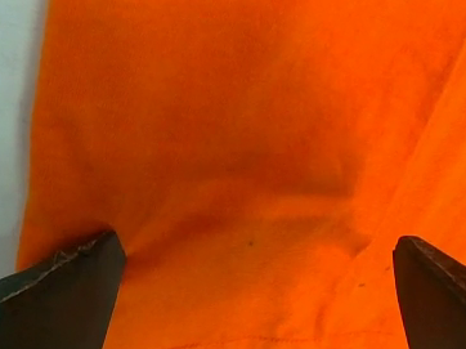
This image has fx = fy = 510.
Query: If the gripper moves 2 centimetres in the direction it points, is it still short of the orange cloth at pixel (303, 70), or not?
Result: yes
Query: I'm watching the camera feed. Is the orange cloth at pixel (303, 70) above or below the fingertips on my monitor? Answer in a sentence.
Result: In the picture, the orange cloth at pixel (303, 70) is above the fingertips.
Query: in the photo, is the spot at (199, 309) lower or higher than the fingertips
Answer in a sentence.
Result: The spot at (199, 309) is lower in the photo.
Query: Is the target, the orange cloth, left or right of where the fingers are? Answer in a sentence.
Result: I'm going with right.
